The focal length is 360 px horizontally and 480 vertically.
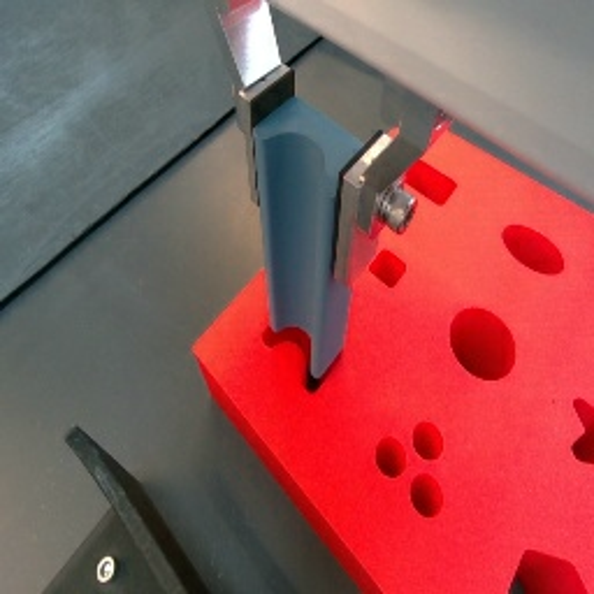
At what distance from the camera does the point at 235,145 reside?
0.359 meters

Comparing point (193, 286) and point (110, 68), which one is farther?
point (110, 68)

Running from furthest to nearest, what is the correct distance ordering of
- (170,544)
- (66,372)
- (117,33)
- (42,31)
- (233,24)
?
(117,33) > (42,31) > (66,372) > (170,544) > (233,24)

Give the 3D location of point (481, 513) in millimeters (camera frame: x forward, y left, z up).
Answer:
(161, -86, -73)

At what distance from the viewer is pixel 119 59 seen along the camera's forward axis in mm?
329

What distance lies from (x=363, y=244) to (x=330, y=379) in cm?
8.3

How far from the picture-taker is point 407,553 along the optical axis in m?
0.156

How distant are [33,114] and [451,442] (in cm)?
35.7

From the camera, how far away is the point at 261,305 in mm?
217

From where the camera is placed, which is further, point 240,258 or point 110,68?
point 110,68

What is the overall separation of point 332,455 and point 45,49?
1.109 feet

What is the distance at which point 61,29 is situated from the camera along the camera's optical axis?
1.015 ft

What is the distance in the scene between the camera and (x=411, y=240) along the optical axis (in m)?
0.233

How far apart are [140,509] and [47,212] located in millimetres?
224

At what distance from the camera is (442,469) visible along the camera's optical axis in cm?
17.0

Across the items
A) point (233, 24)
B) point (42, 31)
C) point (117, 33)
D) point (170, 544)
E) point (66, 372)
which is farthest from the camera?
point (117, 33)

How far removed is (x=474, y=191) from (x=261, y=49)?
0.612 feet

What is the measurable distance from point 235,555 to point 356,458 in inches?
3.36

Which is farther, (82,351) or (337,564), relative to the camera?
(82,351)

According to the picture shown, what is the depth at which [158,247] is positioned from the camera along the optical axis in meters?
0.305

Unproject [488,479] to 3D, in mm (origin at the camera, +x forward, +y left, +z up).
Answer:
(168, -92, -64)

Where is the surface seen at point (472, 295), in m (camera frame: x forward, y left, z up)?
(0.212, -0.107, 0.000)

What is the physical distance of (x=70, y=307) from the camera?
0.282 meters
